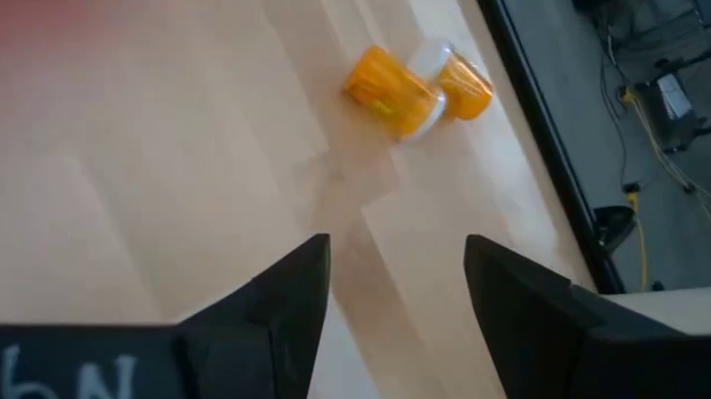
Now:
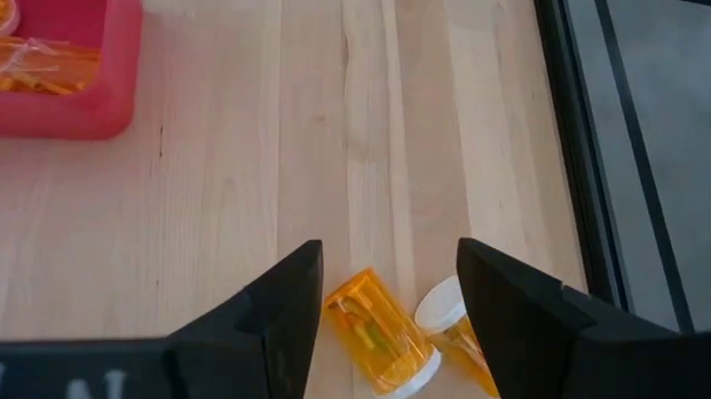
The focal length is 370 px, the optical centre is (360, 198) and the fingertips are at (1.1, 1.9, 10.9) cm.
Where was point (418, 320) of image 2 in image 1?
[417, 74]
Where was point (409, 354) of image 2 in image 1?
[420, 104]
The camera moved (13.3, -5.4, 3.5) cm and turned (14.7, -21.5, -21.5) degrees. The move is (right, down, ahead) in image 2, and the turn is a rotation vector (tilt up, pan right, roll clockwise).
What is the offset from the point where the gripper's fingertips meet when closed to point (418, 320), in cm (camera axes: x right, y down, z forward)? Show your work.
Same point in image 1: (417, 74)
Lens distortion: small
With the camera's turn undone = (417, 74) rotated by (-14.7, 21.5, 21.5) degrees = (597, 221)
Parallax in x = 597 − 418 = 179 px
Pixels from centre = 597 − 360 = 237 px
Depth = (focal length × move right − pixels from centre × move ahead) ÷ parallax = (370 × 13.3 − 237 × 3.5) ÷ 179 = (4921 − 829.5) ÷ 179 = 4091.5 ÷ 179 = 22.9 cm
Right of the camera = (x − centre x) × depth ÷ focal length = (418 − 360) × 22.9 ÷ 370 = 3.6 cm
Down from the camera = (y − centre y) × depth ÷ focal length = (320 − 198) × 22.9 ÷ 370 = 7.6 cm
From the fingertips = (right, down, depth) − fingertips = (3.6, 7.6, 22.9) − (1.1, 1.9, 10.9) = (2.5, 5.7, 12.0) cm
Between the fingers? no
